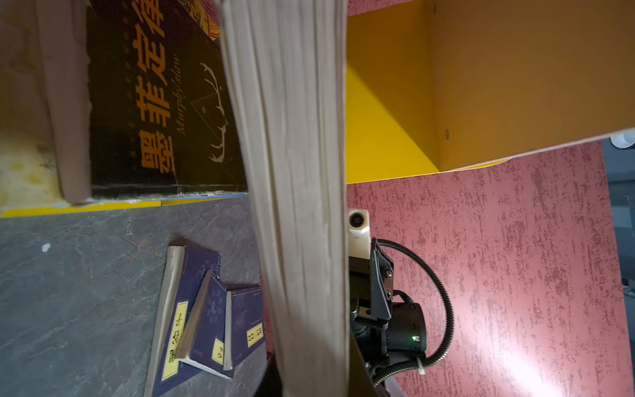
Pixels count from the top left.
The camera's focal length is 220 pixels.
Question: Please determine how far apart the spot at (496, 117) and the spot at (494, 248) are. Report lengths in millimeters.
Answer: I get 610 mm.

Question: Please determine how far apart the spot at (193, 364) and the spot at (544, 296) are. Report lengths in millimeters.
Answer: I get 834 mm.

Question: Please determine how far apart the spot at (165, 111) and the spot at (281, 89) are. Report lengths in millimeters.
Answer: I get 157 mm.

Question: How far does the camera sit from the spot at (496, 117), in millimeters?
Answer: Its depth is about 159 mm.

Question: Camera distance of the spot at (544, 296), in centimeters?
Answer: Somewhere near 59.0 cm.

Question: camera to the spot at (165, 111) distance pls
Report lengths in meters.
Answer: I'd estimate 0.163 m.

